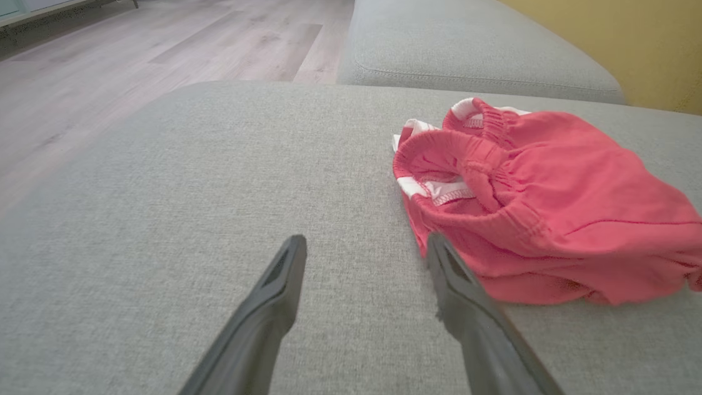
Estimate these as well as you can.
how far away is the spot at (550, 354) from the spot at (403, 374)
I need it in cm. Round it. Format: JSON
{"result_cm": 7}
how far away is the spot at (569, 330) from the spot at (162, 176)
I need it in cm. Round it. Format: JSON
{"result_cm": 28}
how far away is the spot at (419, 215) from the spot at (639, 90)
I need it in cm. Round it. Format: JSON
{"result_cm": 69}
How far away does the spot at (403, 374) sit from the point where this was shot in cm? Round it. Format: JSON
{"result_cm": 13}
